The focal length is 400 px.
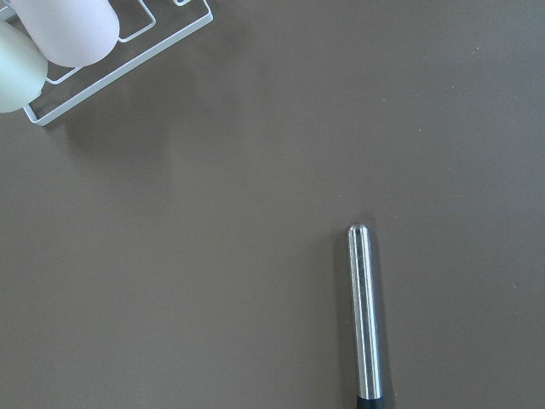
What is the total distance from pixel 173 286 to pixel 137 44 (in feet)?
0.88

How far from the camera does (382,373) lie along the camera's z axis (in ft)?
1.36

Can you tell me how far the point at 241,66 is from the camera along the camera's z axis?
0.43 metres

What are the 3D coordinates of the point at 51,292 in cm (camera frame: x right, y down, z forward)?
(-24.3, 9.4, 43.4)

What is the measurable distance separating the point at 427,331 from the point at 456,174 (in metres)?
0.17

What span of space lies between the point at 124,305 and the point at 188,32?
0.31 meters

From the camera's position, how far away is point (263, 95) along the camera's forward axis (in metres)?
0.43

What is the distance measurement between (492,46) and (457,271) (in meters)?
0.24

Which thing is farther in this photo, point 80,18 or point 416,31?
point 416,31

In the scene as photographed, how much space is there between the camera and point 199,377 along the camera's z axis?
1.387 ft

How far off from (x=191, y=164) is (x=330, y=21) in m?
0.22

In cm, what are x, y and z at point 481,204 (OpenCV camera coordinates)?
(21.9, -0.3, 41.6)

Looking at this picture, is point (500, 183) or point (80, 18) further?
point (500, 183)

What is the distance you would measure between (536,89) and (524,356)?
28.0 cm

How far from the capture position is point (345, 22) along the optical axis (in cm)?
43.1

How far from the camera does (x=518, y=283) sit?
16.19 inches

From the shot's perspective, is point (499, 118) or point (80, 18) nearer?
point (80, 18)

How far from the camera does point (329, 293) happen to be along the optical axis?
0.42m

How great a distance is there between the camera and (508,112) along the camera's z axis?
1.374 ft

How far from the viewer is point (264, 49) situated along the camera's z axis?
434 mm

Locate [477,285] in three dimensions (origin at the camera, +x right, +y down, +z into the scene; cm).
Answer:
(21.3, 8.3, 41.3)
